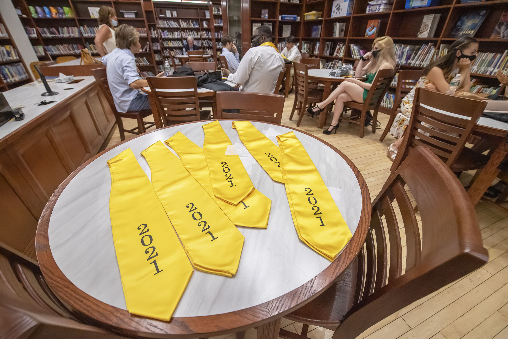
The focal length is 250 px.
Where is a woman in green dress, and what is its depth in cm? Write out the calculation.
Location: (357, 85)
Opposite edges: (322, 132), (393, 41)
Size in the image = sqrt((393 - 322)**2 + (132 - 41)**2) = 115 px
True size ~ 125.9 cm
Depth = focal length * true size / size in the image = 250 * 125.9 / 115 = 273.7 cm
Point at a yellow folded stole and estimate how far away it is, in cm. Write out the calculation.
Location: (145, 243)
Opposite edges: (121, 153), (166, 321)
Size in the image = sqrt((166 - 121)**2 + (321 - 153)**2) = 174 px
True size ~ 48.9 cm
Depth = focal length * true size / size in the image = 250 * 48.9 / 174 = 70.3 cm
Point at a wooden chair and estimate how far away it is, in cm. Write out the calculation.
Location: (446, 129)
Opposite edges: (413, 107), (487, 160)
Size in the image = sqrt((487 - 413)**2 + (160 - 107)**2) = 91 px
True size ~ 56.0 cm
Depth = focal length * true size / size in the image = 250 * 56.0 / 91 = 153.8 cm
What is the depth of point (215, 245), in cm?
71.6
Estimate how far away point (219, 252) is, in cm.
70.1
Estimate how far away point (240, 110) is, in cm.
157.1
